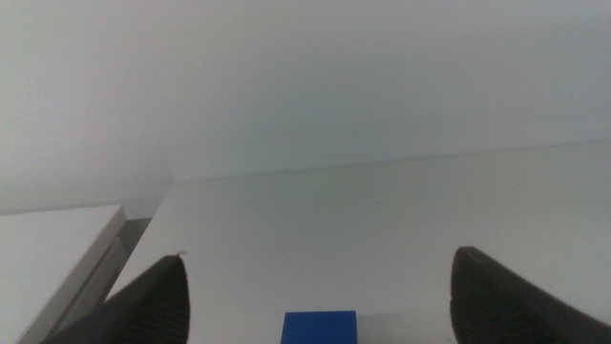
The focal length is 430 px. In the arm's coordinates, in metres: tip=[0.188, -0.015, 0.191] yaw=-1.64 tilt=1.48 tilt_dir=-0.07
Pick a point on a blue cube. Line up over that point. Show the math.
Blue cube: pixel (312, 328)
Where the gripper would land: below the picture
Gap right in the picture ~ -0.006 m
Gap up in the picture ~ 0.122 m
Picture right, in the arm's axes = (cos(yaw), sin(yaw)) = (cos(-1.64), sin(-1.64)) = (-0.069, -0.998)
Picture up, in the arm's axes = (-sin(yaw), cos(yaw)) = (0.998, -0.069)
Move = gap right * picture right + gap up * picture up = -0.006 * (-0.069, -0.998) + 0.122 * (0.998, -0.069) = (0.122, -0.002) m
Goal = tip + move = (0.188, -0.015) + (0.122, -0.002) = (0.310, -0.017) m
Distance to move = sqrt(0.122**2 + (-0.002)**2) = 0.122 m
Lined up to begin with (within 0.02 m)? 0.122 >= 0.02, so no
